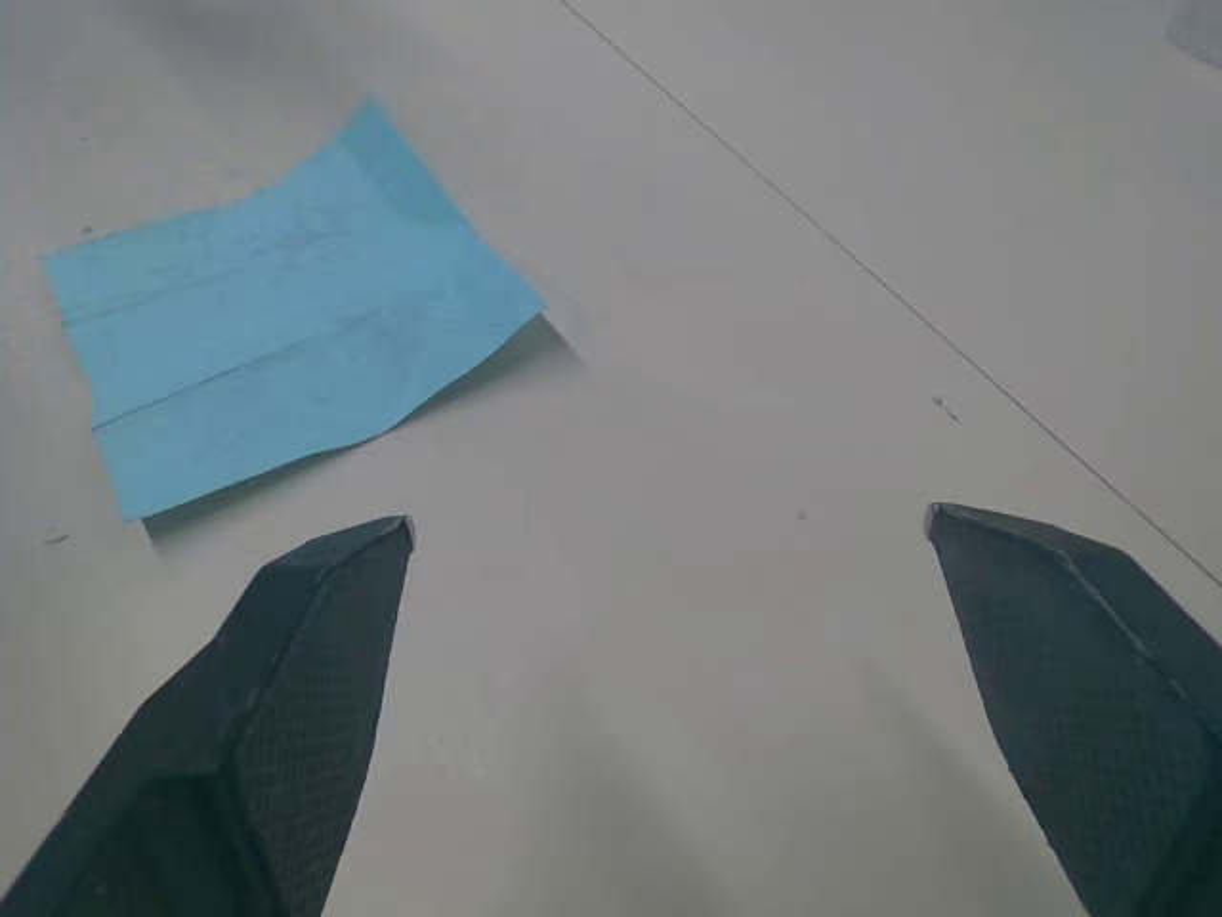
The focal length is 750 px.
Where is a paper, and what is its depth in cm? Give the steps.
Pixel: (252, 335)
Opposite edges: (93, 403), (467, 224)
Apparent size = √((467 − 93)² + (403 − 224)²) = 415 px
Real size ≈ 13.1 cm
Distance from the camera = focal length × real size ÷ apparent size = 750 × 13.1 ÷ 415 = 23.7 cm
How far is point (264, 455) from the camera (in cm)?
21.3
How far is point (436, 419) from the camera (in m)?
0.225
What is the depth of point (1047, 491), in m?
0.220
